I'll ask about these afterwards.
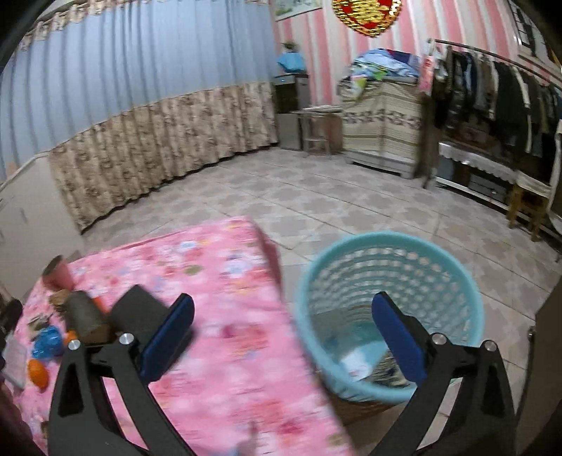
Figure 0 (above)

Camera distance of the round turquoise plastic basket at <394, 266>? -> 0.33m.
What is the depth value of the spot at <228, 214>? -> 1.45m.
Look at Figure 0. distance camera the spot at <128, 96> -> 1.42m.
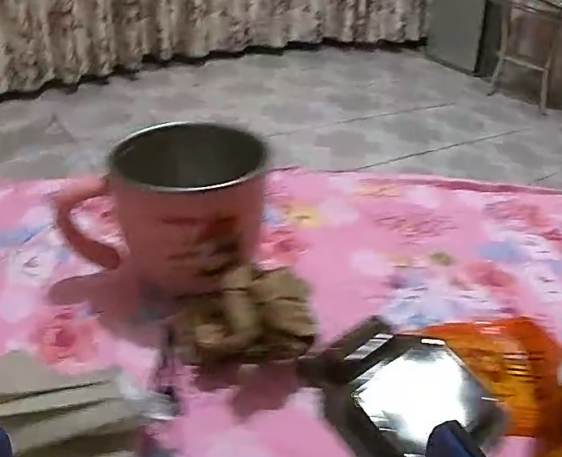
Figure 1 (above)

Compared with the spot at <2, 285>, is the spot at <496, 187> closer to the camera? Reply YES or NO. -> NO.
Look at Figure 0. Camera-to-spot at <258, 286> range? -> 0.29m.
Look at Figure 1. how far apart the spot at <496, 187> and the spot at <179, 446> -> 0.31m.
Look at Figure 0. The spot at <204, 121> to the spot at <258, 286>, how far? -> 2.46m.
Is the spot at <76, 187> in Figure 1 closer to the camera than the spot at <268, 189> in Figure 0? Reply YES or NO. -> YES.
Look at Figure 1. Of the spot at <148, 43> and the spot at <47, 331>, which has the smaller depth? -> The spot at <47, 331>.
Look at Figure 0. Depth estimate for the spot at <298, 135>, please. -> 2.54m.
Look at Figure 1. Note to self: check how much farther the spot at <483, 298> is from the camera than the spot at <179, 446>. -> 0.08m.
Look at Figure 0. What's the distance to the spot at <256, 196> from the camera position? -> 1.62m.
